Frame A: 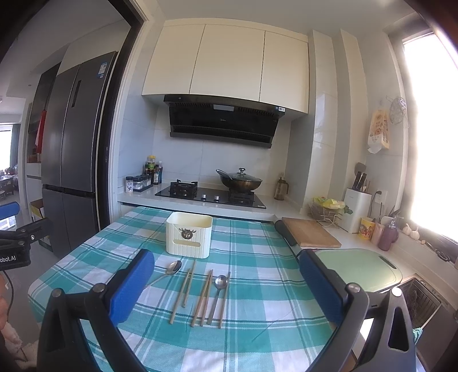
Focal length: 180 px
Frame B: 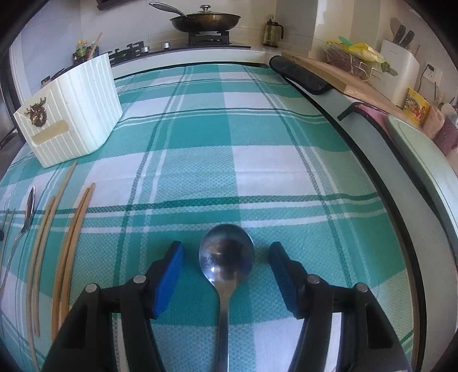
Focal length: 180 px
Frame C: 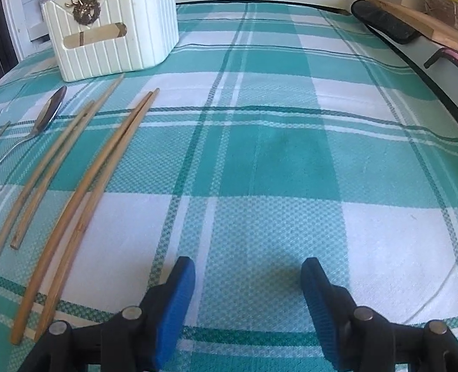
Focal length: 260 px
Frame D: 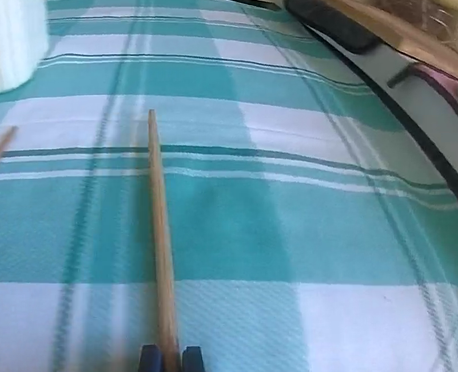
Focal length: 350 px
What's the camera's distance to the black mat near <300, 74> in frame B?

The depth is 0.281 m.

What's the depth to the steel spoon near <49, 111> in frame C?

I'd estimate 0.216 m.

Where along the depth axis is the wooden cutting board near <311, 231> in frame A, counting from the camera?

It's roughly 0.766 m from the lens.

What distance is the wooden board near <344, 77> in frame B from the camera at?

The camera is 0.229 m from the wooden board near <344, 77> in frame B.

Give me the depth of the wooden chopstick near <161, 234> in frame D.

Roughly 0.157 m.

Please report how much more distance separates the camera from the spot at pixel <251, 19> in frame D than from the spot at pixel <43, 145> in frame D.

Something like 0.333 m.

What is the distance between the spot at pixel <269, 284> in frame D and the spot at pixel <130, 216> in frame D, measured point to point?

Approximately 0.074 m.

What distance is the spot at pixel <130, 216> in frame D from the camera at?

Approximately 0.166 m.

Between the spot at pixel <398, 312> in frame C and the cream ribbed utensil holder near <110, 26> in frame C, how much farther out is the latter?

0.141 m more distance.

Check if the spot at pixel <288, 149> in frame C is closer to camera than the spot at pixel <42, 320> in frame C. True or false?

false

